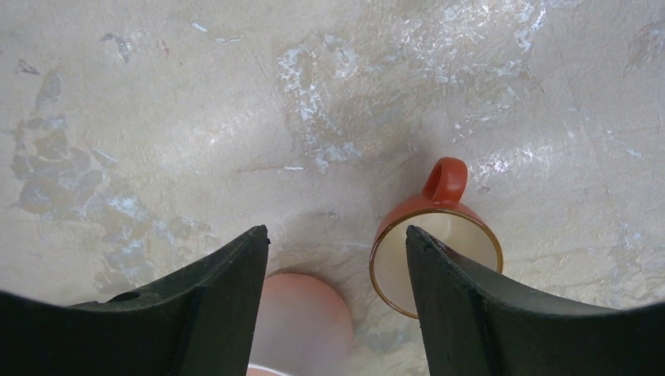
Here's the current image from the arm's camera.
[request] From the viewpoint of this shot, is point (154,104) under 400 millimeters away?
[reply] yep
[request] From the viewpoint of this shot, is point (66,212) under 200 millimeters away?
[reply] nope
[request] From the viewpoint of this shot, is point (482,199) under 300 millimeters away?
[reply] yep
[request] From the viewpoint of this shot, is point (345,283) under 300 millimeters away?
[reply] yep
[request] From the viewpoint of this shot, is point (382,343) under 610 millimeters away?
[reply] yep
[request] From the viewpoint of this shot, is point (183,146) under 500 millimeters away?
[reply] yep
